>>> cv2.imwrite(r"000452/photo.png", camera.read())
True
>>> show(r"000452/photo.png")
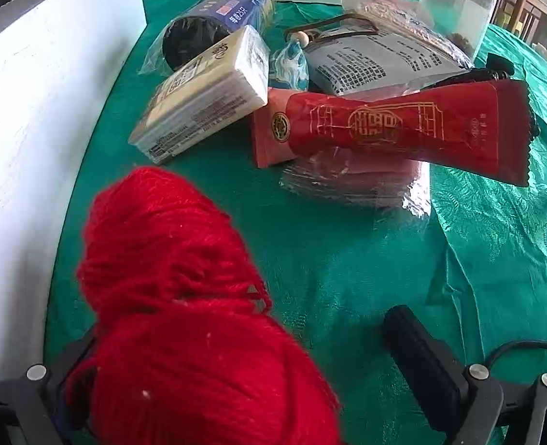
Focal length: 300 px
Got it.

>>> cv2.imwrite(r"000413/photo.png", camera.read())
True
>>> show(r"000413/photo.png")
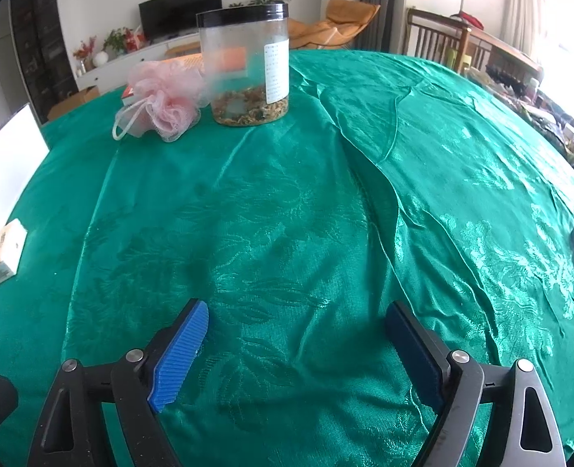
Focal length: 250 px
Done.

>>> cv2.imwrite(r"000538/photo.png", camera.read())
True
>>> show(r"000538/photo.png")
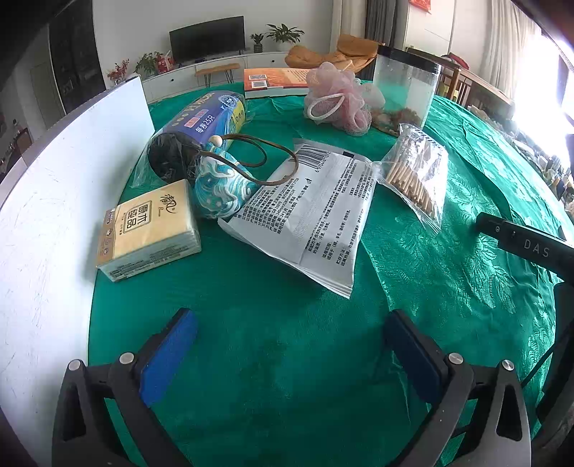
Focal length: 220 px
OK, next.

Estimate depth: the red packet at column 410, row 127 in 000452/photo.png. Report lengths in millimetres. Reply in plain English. From the lens, the red packet at column 410, row 127 in 000452/photo.png is about 103 millimeters away.
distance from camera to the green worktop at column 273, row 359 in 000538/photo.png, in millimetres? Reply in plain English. The green worktop at column 273, row 359 in 000538/photo.png has a depth from the camera of 99 millimeters.
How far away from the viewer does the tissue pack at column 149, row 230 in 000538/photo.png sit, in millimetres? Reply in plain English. The image puts the tissue pack at column 149, row 230 in 000538/photo.png at a depth of 114 millimeters.
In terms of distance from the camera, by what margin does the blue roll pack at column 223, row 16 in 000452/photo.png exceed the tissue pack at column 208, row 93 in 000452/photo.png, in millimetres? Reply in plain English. Seen from the camera, the blue roll pack at column 223, row 16 in 000452/photo.png lies further off than the tissue pack at column 208, row 93 in 000452/photo.png by about 43 millimeters.
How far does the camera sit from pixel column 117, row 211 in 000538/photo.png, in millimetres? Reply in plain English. The camera sees pixel column 117, row 211 in 000538/photo.png at a depth of 125 millimeters.
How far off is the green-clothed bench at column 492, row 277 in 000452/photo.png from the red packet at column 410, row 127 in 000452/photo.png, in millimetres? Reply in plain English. The direct distance between the red packet at column 410, row 127 in 000452/photo.png and the green-clothed bench at column 492, row 277 in 000452/photo.png works out to 92 millimeters.
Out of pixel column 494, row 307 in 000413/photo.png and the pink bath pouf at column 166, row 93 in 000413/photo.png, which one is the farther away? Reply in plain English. Of pixel column 494, row 307 in 000413/photo.png and the pink bath pouf at column 166, row 93 in 000413/photo.png, the more distant from the viewpoint is the pink bath pouf at column 166, row 93 in 000413/photo.png.
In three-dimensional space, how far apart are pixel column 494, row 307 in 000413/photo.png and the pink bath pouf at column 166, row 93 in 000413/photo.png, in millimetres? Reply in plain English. Measured point to point, pixel column 494, row 307 in 000413/photo.png and the pink bath pouf at column 166, row 93 in 000413/photo.png are 305 millimeters apart.
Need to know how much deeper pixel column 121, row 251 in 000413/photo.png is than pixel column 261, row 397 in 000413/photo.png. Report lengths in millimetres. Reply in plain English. The range offset of pixel column 121, row 251 in 000413/photo.png beyond pixel column 261, row 397 in 000413/photo.png is 50 millimeters.
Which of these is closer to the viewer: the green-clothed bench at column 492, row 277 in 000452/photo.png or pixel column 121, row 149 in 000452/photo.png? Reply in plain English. Weighing the green-clothed bench at column 492, row 277 in 000452/photo.png against pixel column 121, row 149 in 000452/photo.png for camera distance, the nearer is the green-clothed bench at column 492, row 277 in 000452/photo.png.
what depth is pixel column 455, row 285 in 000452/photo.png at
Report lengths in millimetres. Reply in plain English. From the lens, pixel column 455, row 285 in 000452/photo.png is about 121 millimeters away.
